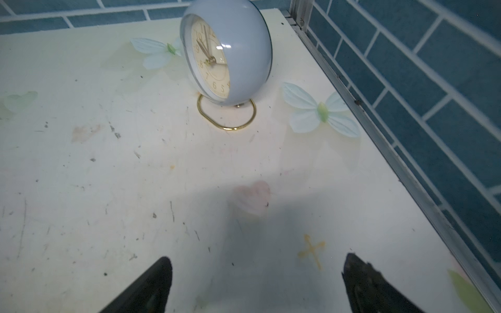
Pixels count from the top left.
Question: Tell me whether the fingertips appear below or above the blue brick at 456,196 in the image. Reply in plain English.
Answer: The fingertips appear below the blue brick at 456,196 in the image.

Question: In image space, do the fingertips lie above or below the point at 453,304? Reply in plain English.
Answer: The fingertips appear above the point at 453,304 in the image.

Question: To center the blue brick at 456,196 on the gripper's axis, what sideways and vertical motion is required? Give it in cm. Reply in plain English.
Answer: The gripper should go 23.8 cm right and 3.6 cm down.

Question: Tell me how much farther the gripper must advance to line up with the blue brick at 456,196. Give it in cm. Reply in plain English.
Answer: About 10.3 cm, forward only.

